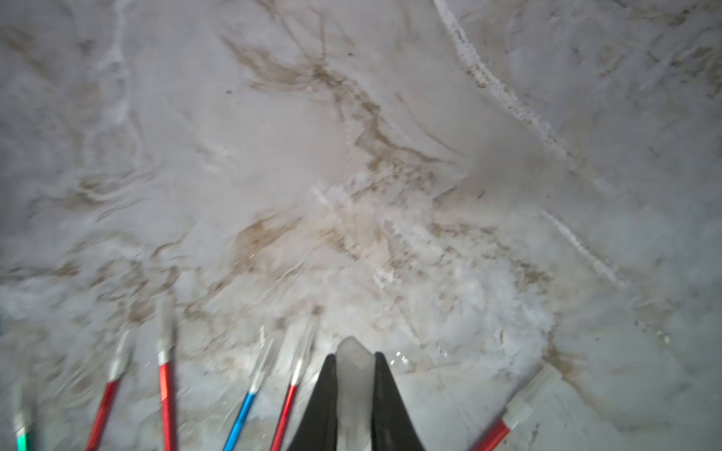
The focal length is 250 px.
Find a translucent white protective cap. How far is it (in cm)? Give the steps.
Location: (525, 401)
Opposite edges: (505, 425), (554, 367)
Apparent span = sqrt((554 - 505)^2 + (425 - 367)^2) = 76 px
Actual span: about 4.9 cm
Depth = focal length * actual span / apparent span = 250 * 4.9 / 76 = 16.1 cm
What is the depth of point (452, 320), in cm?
18.0
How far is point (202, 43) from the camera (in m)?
0.200
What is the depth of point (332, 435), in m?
0.063
